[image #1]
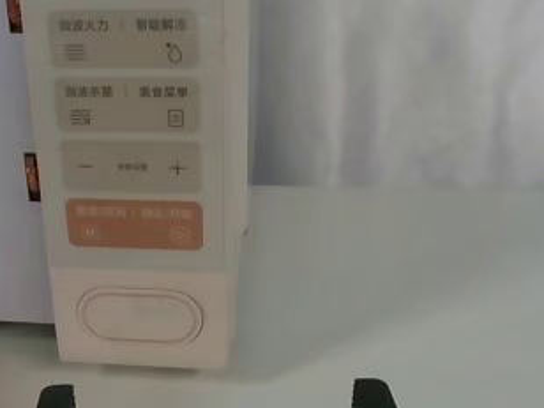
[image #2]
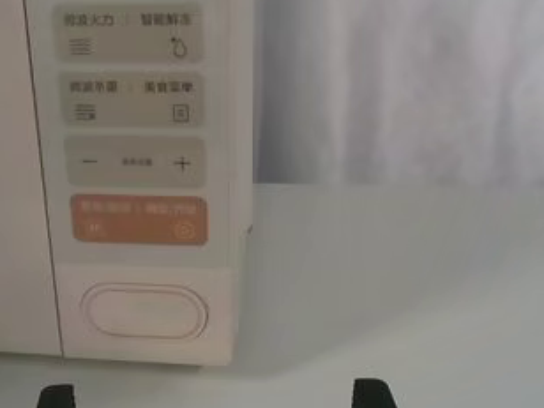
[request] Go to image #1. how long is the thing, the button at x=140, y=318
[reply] 57 millimeters
